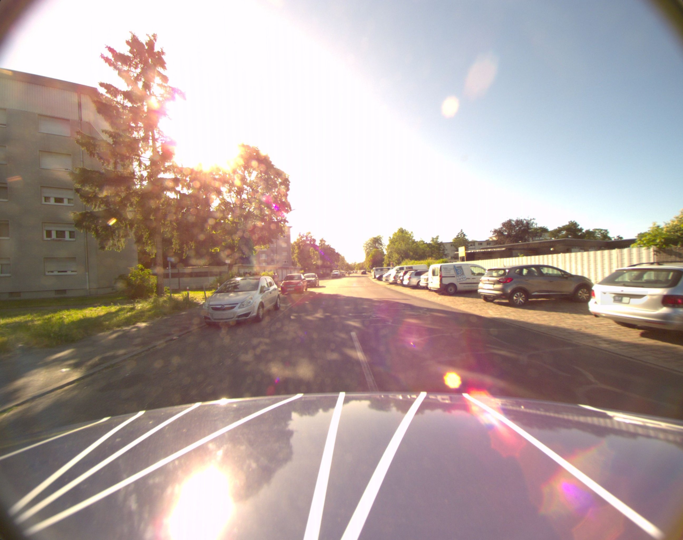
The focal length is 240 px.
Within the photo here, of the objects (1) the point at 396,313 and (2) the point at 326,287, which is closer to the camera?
(1) the point at 396,313

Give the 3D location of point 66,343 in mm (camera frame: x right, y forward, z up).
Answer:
(-6577, 5709, -1679)

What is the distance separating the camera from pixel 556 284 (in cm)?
895

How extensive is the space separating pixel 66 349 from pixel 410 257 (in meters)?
53.1

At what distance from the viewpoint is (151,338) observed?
259 inches

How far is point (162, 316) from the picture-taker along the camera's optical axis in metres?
9.12

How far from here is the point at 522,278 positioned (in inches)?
356

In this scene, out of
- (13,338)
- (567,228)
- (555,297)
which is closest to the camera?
(13,338)

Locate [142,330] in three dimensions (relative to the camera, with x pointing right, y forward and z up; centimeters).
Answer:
(-621, 745, -180)

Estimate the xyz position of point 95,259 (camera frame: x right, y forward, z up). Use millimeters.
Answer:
(-19672, 19086, 1060)

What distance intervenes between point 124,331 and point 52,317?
262 inches

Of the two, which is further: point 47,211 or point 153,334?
point 47,211

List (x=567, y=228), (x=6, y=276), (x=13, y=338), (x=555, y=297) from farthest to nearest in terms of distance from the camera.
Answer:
(x=567, y=228), (x=6, y=276), (x=555, y=297), (x=13, y=338)

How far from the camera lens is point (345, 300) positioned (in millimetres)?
13276

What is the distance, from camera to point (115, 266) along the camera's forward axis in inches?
876

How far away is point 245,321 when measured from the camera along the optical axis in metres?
6.88

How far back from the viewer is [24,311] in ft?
40.7

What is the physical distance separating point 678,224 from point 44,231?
1432 inches

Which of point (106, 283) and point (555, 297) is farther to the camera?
point (106, 283)

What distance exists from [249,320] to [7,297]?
23348mm

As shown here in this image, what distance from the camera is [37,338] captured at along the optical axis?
17.9ft

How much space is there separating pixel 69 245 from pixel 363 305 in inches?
921

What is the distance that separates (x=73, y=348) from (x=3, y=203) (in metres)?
21.9
